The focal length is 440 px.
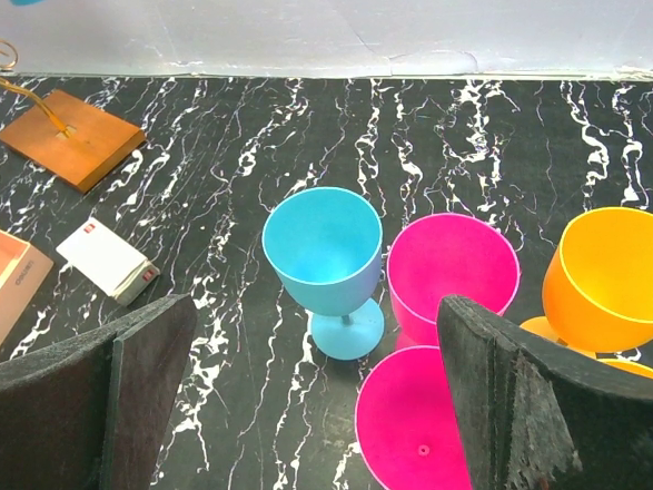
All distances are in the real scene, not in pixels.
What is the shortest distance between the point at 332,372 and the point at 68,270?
351mm

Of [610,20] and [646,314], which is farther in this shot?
[610,20]

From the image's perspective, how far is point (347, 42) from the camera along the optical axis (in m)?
0.643

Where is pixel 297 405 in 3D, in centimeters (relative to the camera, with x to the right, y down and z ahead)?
(-2.7, 14.9, 40.4)

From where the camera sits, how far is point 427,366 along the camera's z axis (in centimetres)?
26.6

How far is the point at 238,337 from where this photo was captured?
450 millimetres

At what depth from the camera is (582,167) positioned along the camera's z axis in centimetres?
50.3

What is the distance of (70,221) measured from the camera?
577 mm

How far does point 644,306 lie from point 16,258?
25.75 inches

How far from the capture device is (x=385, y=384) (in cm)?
26.4

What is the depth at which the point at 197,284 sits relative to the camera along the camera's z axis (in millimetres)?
494

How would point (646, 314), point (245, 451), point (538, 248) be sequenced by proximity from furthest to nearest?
point (538, 248) → point (245, 451) → point (646, 314)

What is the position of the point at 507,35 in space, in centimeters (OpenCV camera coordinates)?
(24.7, -28.6, 59.2)

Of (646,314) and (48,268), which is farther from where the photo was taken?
(48,268)

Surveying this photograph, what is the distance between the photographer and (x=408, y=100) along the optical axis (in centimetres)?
60.8

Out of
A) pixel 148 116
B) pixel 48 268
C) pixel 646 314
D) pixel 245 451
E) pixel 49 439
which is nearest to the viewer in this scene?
pixel 49 439

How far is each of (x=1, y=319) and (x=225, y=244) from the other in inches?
10.07

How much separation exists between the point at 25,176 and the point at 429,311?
0.614 meters

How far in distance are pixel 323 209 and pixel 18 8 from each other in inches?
27.82

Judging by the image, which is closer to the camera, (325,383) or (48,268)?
(325,383)

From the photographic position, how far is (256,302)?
1.542 feet

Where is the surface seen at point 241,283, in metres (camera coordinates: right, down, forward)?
(-0.093, 0.042, 0.485)

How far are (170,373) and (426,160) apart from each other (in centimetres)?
46.9
